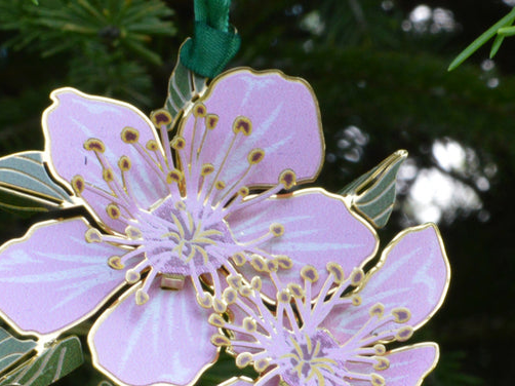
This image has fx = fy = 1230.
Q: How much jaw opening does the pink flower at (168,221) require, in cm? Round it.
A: Roughly 5 centimeters.
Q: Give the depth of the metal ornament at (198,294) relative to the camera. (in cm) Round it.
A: That's 18 centimeters.
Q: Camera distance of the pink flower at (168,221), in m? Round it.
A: Maybe 0.18 meters.
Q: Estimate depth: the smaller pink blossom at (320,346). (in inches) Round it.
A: Roughly 7 inches from the viewpoint.
